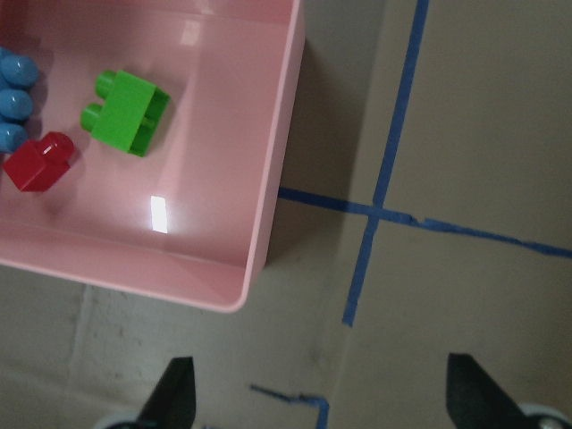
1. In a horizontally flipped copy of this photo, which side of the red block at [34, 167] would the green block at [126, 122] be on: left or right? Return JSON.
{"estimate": "left"}
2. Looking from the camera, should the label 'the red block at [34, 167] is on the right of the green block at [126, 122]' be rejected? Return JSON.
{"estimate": "yes"}
